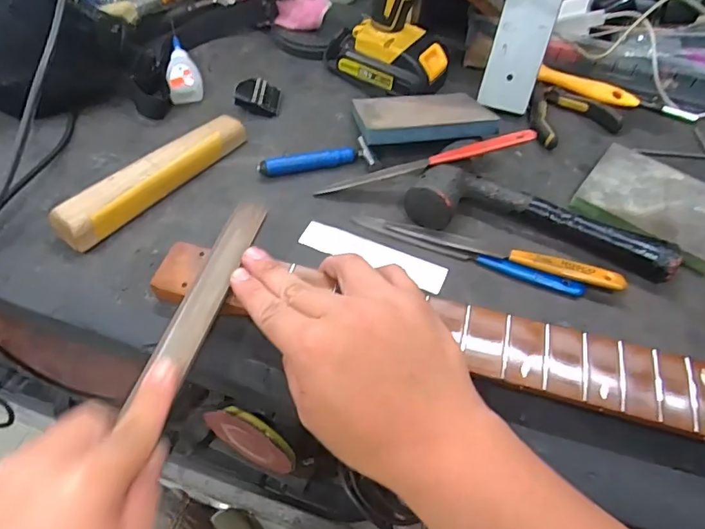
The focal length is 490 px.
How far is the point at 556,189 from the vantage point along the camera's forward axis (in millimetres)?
453

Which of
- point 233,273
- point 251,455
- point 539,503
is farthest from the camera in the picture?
point 251,455

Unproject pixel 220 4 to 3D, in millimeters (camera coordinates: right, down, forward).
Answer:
(-159, -313, 595)

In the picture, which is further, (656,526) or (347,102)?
(347,102)

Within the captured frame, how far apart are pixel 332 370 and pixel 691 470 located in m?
0.230

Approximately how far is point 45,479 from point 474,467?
196 millimetres

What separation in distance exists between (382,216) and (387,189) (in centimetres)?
2.8

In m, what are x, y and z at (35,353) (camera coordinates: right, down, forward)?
(-0.426, 0.119, 0.664)

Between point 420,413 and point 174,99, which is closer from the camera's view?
point 420,413

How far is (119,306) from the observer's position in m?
0.359

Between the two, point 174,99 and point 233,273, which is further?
point 174,99

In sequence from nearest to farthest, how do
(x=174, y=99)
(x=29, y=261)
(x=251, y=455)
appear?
(x=29, y=261) < (x=174, y=99) < (x=251, y=455)

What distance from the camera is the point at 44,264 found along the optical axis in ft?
1.228

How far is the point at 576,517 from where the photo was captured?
0.783ft

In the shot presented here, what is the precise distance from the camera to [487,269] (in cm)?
39.2

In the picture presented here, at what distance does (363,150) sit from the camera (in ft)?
1.507

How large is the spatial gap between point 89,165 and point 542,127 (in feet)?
1.397

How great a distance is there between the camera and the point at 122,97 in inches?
19.47

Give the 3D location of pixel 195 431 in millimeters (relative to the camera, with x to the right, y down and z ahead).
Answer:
(-206, 219, 651)

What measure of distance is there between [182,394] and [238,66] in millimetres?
426

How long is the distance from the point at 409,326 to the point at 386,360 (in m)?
0.030

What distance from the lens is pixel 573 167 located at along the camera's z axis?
18.60 inches

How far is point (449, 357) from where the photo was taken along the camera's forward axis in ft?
0.951
